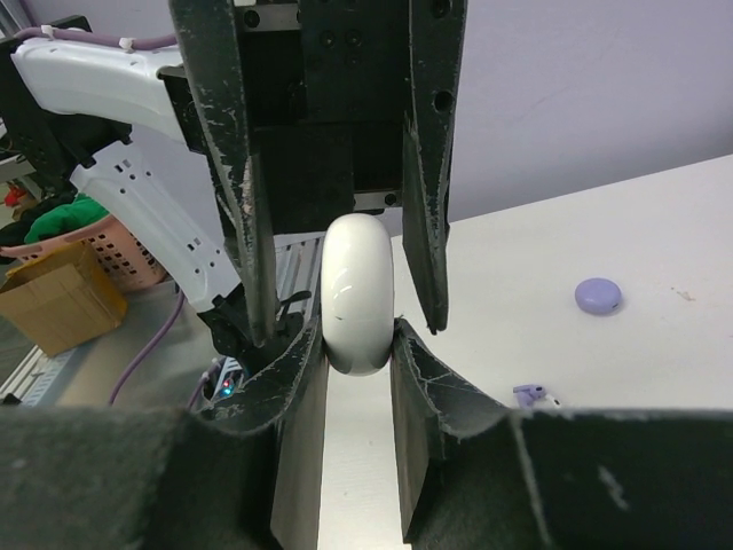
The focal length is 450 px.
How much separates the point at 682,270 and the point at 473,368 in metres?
0.28

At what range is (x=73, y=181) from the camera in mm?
428

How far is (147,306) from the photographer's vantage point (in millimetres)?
845

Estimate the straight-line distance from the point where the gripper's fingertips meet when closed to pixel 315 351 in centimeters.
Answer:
3.9

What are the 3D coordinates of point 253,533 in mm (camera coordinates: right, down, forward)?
(-15, 35, 60)

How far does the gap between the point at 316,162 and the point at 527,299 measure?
448mm

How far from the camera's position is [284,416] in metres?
0.07

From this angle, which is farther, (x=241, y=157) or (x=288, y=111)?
(x=288, y=111)

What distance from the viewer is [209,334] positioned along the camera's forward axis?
719mm

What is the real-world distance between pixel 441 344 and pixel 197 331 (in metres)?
0.41

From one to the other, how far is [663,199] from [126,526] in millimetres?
761

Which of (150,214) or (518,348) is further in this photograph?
(518,348)

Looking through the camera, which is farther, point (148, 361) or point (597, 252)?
point (148, 361)

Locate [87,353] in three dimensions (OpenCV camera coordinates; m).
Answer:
(-0.492, 0.136, 0.782)

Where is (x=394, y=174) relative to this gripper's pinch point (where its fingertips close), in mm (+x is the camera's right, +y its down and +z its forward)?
(15, -63, 54)

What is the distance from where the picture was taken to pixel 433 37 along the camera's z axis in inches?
6.09

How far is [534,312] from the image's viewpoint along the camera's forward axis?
1.799ft

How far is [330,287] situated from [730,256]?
1.969 feet

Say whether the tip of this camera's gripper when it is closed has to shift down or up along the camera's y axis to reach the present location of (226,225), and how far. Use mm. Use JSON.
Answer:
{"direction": "up", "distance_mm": 39}

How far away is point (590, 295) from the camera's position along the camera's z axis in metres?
0.52

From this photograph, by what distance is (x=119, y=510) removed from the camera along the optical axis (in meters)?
0.03

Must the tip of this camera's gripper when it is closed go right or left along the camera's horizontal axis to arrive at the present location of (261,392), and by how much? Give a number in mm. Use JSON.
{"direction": "left", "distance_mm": 18}

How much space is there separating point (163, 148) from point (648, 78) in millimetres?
770

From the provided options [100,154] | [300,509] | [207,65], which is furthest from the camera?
[100,154]

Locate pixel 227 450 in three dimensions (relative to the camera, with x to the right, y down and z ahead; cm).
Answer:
(-1.4, 1.7, 4.4)

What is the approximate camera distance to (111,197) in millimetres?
440

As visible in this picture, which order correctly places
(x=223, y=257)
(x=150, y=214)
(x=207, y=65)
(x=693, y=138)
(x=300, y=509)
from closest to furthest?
1. (x=300, y=509)
2. (x=207, y=65)
3. (x=150, y=214)
4. (x=223, y=257)
5. (x=693, y=138)
